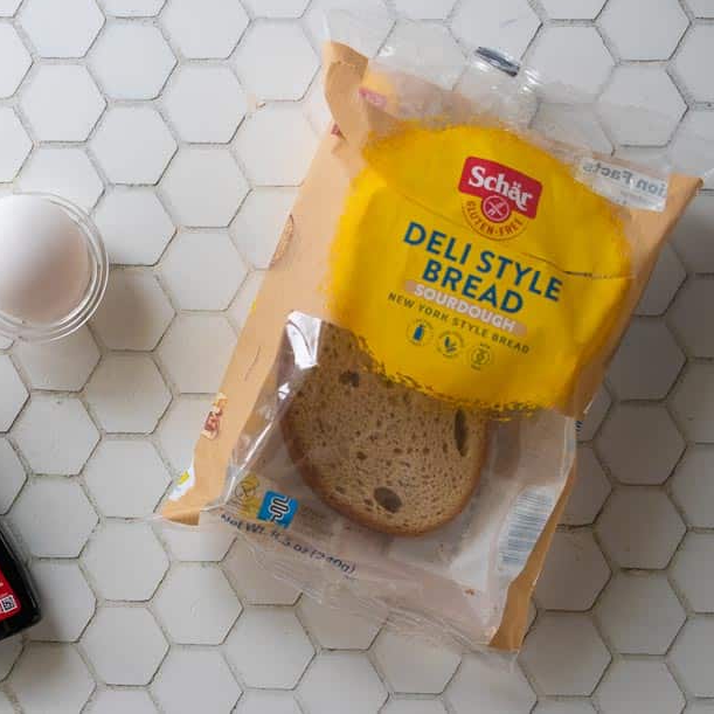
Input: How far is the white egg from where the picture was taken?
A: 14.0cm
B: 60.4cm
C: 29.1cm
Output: B
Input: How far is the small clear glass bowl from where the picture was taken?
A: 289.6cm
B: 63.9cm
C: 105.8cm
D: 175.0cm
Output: B
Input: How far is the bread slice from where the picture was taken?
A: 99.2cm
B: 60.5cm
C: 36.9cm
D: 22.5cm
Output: B
